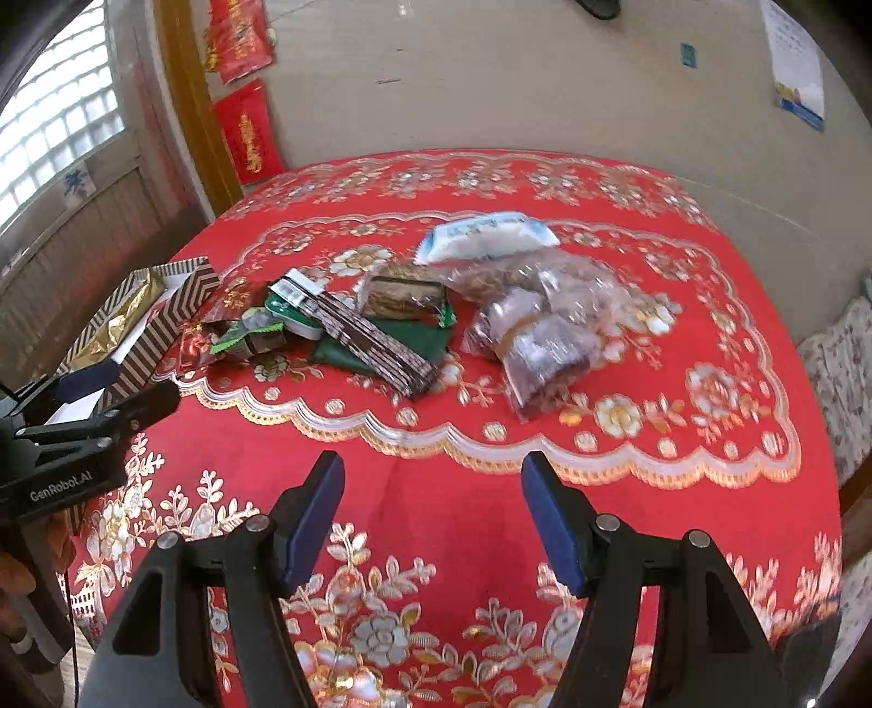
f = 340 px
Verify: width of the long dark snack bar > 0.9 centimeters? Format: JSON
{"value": true}
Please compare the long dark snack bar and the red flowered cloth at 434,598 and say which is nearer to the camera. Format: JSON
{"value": "red flowered cloth"}
